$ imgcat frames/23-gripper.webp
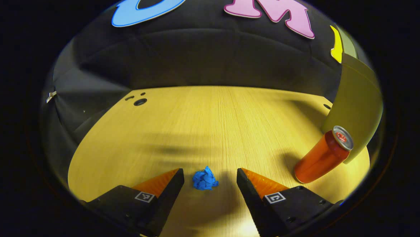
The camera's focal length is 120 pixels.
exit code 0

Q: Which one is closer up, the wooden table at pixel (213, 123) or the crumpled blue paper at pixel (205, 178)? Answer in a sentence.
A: The crumpled blue paper is nearer.
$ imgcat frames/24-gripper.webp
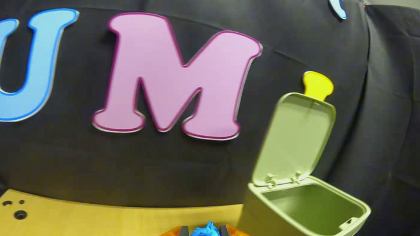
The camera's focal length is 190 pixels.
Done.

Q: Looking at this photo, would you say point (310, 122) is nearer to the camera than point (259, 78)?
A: Yes.
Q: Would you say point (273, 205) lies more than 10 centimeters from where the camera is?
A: Yes.
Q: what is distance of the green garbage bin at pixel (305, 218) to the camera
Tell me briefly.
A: 37.9 centimeters or so.
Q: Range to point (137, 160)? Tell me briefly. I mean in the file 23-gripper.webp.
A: Looks like 17.9 centimeters.
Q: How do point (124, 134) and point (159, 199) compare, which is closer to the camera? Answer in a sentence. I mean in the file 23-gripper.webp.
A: Point (159, 199) is nearer the lens.
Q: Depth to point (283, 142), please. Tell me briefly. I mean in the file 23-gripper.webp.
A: Depth: 22.2 centimeters.
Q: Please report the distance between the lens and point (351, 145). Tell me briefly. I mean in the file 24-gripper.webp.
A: About 72.3 centimeters from the camera.
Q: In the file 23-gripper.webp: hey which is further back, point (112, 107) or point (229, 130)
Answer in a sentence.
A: It would be point (112, 107).
